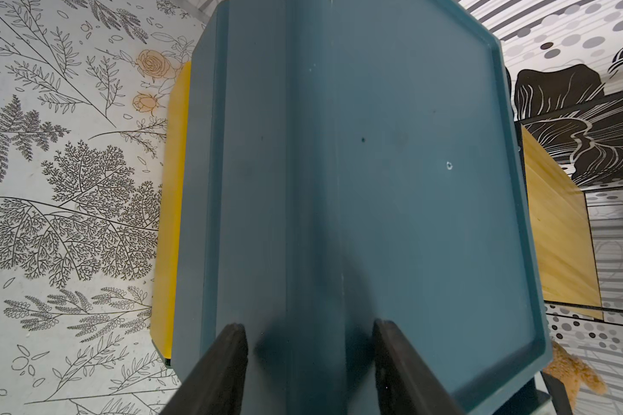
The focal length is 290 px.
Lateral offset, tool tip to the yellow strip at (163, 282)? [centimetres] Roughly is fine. Left by 10 centimetres.
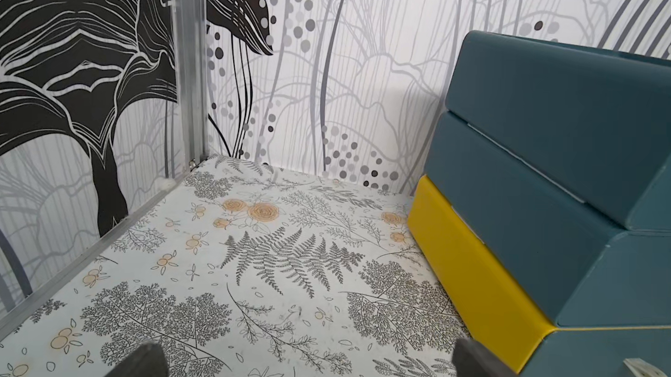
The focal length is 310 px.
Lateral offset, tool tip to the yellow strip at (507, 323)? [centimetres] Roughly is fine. Right by 15 centimetres.
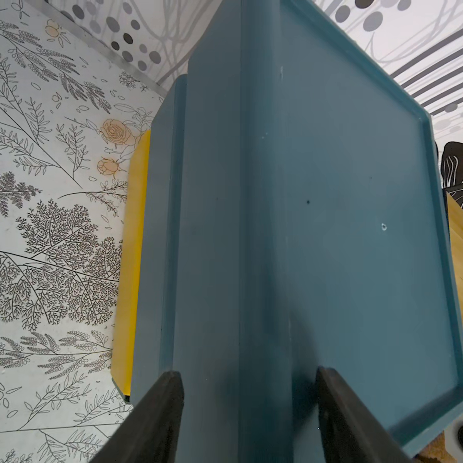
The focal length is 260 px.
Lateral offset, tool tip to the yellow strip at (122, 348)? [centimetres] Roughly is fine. Left by 10 centimetres.
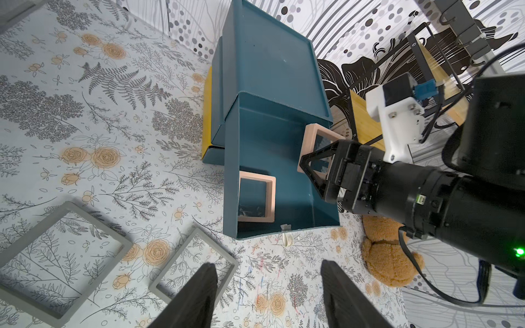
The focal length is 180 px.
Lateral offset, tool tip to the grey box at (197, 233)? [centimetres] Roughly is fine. Left by 13 centimetres.
